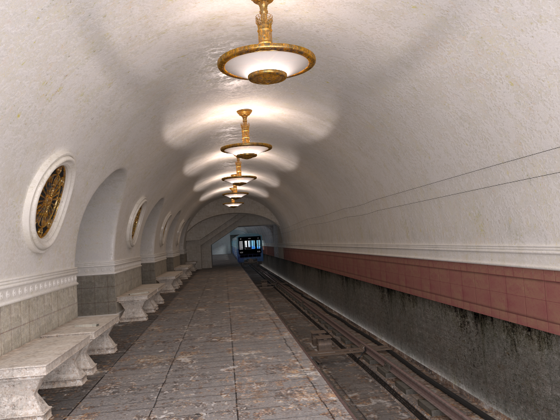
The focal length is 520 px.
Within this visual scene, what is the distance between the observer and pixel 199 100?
8769mm

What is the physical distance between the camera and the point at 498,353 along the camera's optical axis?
6.85 metres

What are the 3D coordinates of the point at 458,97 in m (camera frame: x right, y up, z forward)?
(2.06, 1.30, 5.98)

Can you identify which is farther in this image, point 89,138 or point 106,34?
point 89,138

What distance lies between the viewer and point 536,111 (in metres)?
4.99

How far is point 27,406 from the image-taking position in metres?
4.54

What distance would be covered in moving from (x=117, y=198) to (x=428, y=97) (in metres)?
6.26

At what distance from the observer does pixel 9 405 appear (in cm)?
453

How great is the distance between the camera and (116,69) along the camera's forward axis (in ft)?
18.9

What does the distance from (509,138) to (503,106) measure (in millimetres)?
407

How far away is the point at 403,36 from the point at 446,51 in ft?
1.68

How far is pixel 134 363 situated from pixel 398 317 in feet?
19.5

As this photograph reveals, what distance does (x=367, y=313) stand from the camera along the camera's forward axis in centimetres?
1316

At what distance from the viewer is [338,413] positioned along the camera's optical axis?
4.31 meters

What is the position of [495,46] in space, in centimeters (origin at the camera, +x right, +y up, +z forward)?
(202, 154, 485)

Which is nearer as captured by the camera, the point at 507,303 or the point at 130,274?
the point at 507,303

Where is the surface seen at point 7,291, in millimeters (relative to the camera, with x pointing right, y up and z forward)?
(-2734, -815, 5270)

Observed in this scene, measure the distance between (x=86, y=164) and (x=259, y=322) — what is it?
13.5ft

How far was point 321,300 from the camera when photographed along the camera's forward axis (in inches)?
770

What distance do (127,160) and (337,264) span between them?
8.54 meters

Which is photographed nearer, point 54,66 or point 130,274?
point 54,66

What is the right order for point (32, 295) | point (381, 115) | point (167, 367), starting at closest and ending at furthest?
1. point (32, 295)
2. point (167, 367)
3. point (381, 115)

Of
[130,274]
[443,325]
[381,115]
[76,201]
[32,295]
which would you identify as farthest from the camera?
[130,274]
